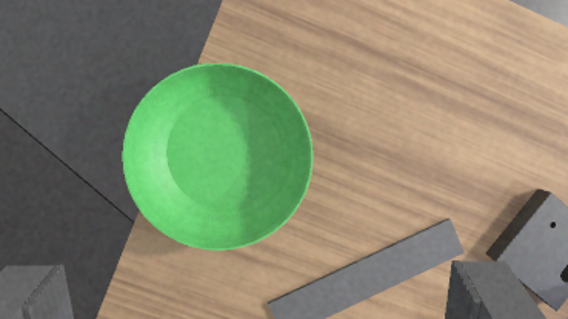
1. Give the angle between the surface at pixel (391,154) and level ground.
0°
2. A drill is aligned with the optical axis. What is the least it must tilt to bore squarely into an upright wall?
84°
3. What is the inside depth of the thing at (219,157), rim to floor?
1.2 in
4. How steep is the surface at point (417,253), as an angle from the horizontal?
0°
